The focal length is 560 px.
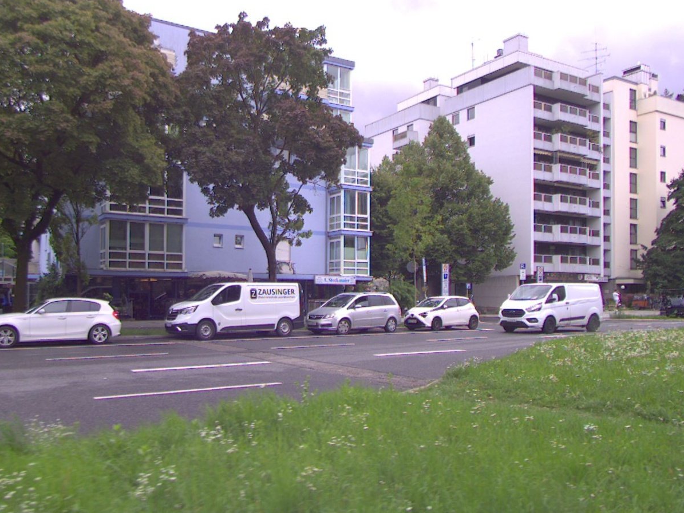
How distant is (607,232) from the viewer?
67818 mm

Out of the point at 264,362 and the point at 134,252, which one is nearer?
the point at 264,362

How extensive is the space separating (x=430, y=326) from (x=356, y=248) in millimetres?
12703

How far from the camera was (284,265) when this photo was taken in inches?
1303

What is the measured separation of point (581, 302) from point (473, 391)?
18.7m

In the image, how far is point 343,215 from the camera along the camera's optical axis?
118 ft

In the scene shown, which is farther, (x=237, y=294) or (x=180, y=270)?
(x=180, y=270)

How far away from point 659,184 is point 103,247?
64.4 m

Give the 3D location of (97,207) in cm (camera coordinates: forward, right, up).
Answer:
(2810, -1274, 248)

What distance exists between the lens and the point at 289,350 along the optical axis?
13698 millimetres

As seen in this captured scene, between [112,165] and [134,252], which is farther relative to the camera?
[134,252]

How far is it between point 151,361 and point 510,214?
50.6m

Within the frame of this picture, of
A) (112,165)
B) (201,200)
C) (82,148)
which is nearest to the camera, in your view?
(112,165)

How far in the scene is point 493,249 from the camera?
51.8 meters

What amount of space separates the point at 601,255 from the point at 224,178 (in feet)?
191

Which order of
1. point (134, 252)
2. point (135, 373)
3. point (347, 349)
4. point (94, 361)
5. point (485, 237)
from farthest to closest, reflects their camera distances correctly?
point (485, 237)
point (134, 252)
point (347, 349)
point (94, 361)
point (135, 373)

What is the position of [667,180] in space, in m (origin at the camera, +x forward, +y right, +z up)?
(63.87, 33.41, 7.50)

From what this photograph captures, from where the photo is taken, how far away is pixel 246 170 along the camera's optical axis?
25.1 metres

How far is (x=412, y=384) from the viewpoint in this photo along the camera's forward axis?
7981 mm

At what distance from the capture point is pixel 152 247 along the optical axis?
1116 inches

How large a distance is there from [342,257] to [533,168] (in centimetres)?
2871

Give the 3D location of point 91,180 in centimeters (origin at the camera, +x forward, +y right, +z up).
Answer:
(2008, -932, 275)

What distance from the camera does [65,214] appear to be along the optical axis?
24959 millimetres
